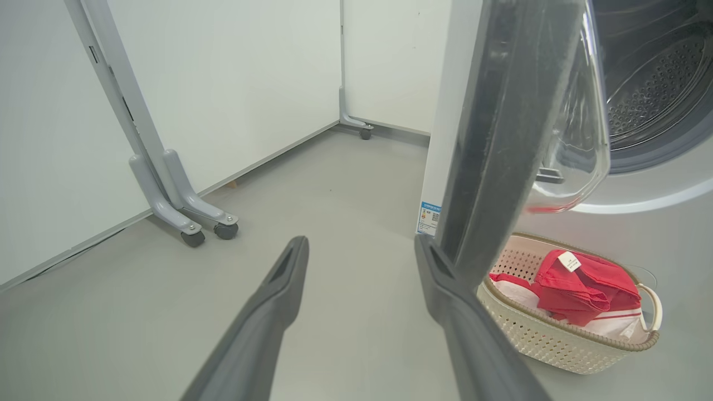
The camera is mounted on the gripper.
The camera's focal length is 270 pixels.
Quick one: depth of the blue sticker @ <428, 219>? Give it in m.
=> 0.727 m
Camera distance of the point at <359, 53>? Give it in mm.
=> 1172 mm
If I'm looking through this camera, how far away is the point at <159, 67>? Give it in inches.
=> 26.2 in
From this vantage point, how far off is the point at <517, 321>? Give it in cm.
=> 48.7 cm
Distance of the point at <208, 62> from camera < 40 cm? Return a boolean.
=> False
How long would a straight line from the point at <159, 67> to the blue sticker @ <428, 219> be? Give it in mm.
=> 800 mm
